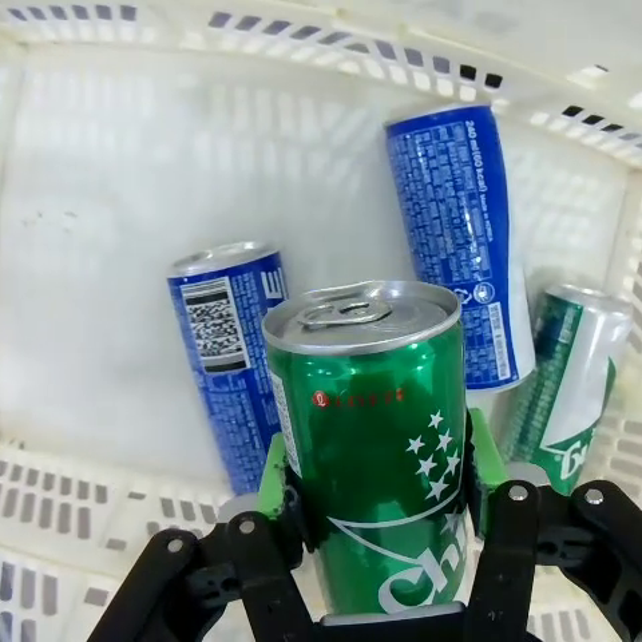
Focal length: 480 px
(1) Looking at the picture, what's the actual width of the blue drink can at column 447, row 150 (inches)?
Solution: Looks like 1.7in.
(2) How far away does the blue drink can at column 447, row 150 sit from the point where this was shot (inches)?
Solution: About 7.5in.
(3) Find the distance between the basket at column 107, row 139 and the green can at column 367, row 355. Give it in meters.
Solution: My estimate is 0.197m.
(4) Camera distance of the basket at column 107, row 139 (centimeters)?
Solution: I'd say 21.3cm.
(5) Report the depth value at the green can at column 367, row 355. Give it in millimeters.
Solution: Roughly 105mm.
